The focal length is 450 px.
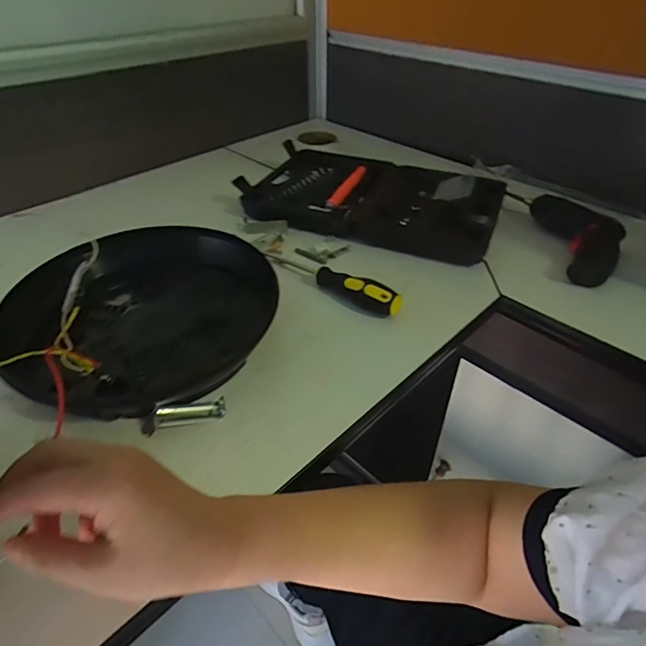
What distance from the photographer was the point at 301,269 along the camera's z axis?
527mm

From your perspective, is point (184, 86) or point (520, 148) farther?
point (184, 86)

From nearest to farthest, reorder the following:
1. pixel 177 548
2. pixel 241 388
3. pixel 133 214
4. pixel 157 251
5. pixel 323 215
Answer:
pixel 177 548 → pixel 241 388 → pixel 157 251 → pixel 323 215 → pixel 133 214

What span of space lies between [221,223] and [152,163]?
21.76 inches

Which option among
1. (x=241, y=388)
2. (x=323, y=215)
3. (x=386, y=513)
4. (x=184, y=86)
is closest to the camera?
(x=386, y=513)

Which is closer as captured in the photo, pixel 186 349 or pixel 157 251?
pixel 186 349

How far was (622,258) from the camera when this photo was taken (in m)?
0.518

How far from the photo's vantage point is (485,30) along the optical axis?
56.9 cm

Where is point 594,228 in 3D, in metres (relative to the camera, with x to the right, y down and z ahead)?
(0.324, -0.113, 0.532)

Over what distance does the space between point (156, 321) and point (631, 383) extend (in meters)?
0.474

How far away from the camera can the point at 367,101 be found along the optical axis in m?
0.842

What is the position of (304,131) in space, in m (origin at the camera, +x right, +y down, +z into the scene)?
(-0.037, -0.390, 0.906)

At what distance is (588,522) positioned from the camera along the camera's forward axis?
232 millimetres

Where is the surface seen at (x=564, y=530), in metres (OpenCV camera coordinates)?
(0.132, 0.114, 0.244)

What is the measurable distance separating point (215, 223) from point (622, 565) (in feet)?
1.909

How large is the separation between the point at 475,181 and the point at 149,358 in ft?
1.587

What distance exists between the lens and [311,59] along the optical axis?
894 millimetres

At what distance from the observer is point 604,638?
217 millimetres

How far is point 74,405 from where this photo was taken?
364 millimetres

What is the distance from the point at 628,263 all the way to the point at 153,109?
3.108 feet

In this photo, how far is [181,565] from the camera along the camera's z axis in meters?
0.226

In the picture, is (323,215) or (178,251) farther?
(323,215)

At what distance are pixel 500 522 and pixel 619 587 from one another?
7.8 cm
